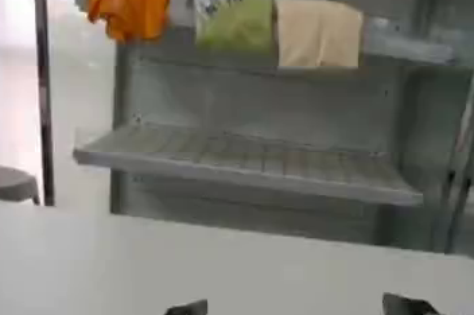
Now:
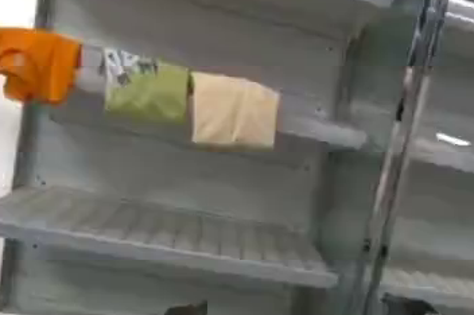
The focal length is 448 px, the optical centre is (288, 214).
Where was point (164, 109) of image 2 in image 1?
[251, 37]
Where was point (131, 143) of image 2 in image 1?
[215, 76]
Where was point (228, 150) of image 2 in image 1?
[310, 76]
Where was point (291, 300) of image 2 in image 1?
[374, 223]
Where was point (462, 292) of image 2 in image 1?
out of view
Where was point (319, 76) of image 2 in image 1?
out of view
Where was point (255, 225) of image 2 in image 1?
[336, 151]
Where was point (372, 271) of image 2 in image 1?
[459, 187]
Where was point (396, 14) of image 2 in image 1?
out of view
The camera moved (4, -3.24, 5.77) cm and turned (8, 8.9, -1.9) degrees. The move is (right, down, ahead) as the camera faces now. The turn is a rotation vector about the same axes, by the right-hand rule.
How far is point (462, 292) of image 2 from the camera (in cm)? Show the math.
Same point in image 1: out of view, so can't triangulate
Depth by eye ≈ 123.2 cm
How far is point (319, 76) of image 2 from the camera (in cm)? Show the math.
Same point in image 1: out of view, so can't triangulate
Depth by eye ≈ 140.1 cm
